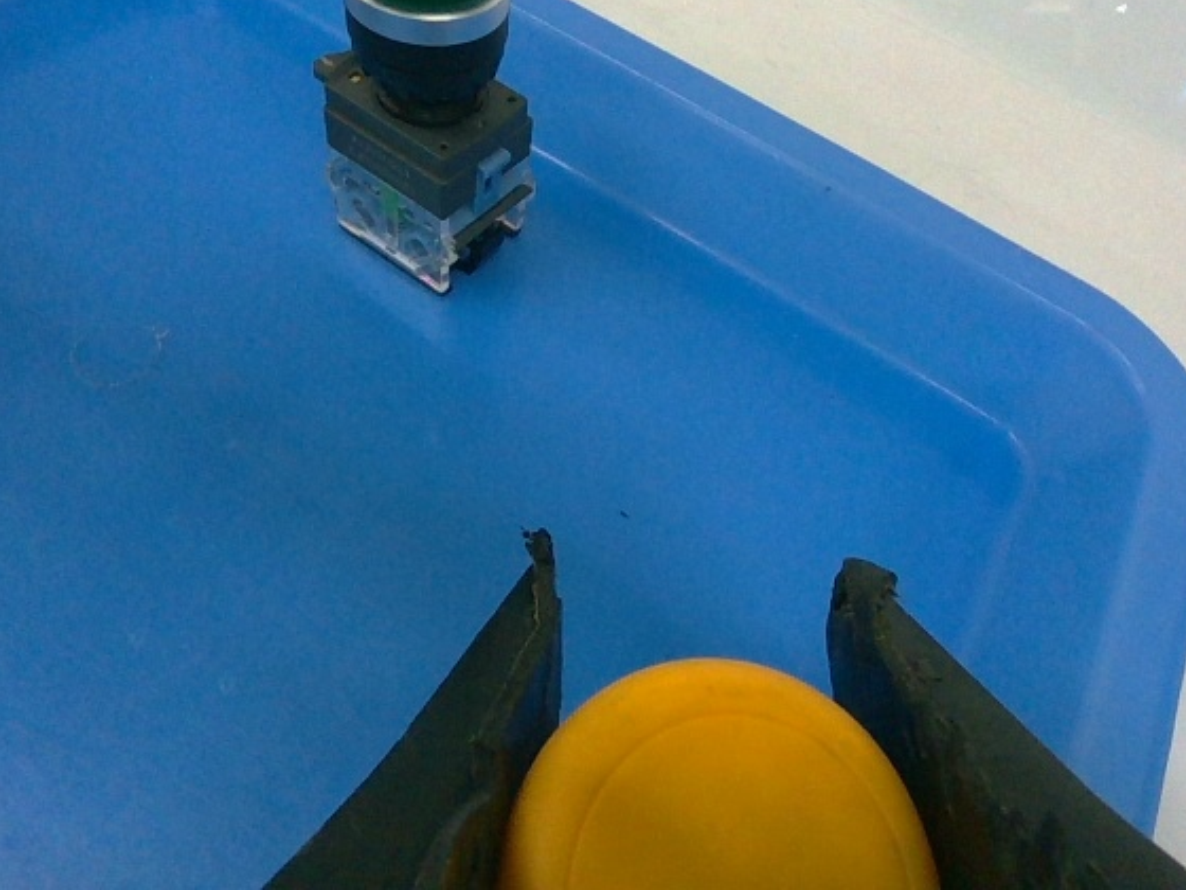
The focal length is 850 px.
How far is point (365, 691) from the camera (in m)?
0.140
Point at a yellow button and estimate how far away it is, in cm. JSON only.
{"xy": [719, 787], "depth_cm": 6.9}
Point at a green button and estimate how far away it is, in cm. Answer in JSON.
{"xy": [422, 22], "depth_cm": 13.8}
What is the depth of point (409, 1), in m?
0.136
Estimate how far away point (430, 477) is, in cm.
16.4
